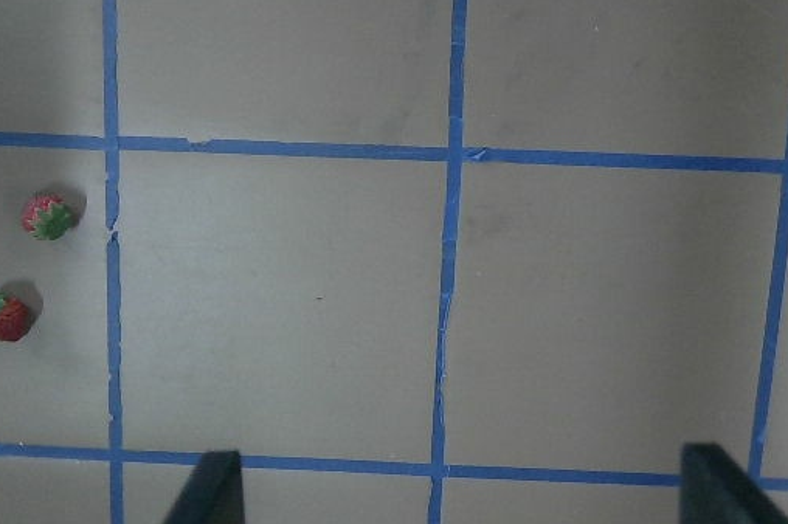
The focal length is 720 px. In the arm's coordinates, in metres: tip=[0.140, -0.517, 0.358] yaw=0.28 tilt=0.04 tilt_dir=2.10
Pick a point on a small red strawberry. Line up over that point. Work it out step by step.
Small red strawberry: at (2, 315)
Going straight down, the gripper lands at: (429, 251)
Error right in the image ≈ -0.299 m
Error up in the image ≈ -0.035 m
Image right, in the arm's axes = (cos(yaw), sin(yaw)) = (cos(0.28), sin(0.28)) = (0.961, 0.276)
Image up, in the arm's axes = (-sin(yaw), cos(yaw)) = (-0.276, 0.961)
Move = error right × image right + error up × image up = -0.299 × (0.961, 0.276) + (-0.035) × (-0.276, 0.961) = (-0.278, -0.116) m
Target = tip + move = (0.140, -0.517) + (-0.278, -0.116) = (-0.138, -0.633) m
Distance to move = √((-0.278)² + (-0.116)²) = 0.301 m
Already lined up (within 0.02 m)? 0.301 ≥ 0.02, so no
